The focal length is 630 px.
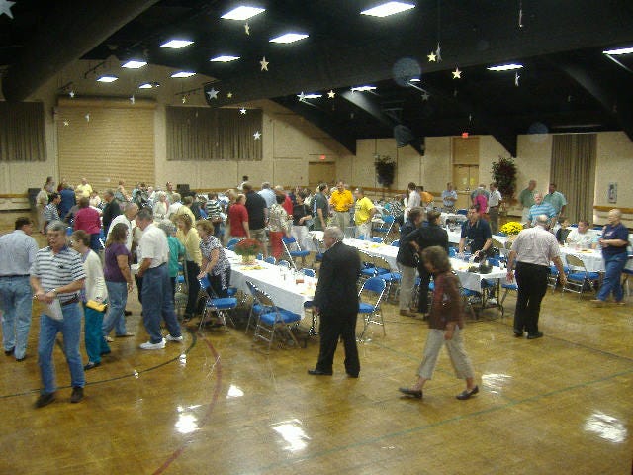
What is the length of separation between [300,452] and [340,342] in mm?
2839

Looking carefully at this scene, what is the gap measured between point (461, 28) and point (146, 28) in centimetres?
725

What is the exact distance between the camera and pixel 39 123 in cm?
2106

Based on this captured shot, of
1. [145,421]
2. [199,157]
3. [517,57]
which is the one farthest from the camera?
[199,157]

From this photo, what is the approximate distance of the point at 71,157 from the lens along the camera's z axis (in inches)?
856

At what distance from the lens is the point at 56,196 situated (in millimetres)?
14406

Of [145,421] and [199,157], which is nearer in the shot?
[145,421]

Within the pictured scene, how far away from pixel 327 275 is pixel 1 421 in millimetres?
3030

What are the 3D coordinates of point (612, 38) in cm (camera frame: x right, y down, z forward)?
(397, -267, 850)

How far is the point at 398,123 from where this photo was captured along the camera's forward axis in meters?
21.6

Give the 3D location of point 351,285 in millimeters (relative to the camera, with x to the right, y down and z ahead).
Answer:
(332, 453, 5996)

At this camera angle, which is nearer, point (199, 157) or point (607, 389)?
point (607, 389)

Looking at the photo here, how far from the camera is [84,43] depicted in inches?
348

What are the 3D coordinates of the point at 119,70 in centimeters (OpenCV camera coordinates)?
(-665, -562, 2141)

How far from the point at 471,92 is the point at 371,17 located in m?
7.15

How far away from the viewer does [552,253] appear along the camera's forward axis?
7.25 m

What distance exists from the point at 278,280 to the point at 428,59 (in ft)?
17.7

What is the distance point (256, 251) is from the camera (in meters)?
8.66

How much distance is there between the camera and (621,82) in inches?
569

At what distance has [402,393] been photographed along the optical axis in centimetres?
582

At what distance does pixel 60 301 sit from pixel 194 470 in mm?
1909

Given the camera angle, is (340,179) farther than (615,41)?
Yes

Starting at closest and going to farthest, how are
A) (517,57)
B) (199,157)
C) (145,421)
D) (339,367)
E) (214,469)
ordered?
(214,469) < (145,421) < (339,367) < (517,57) < (199,157)
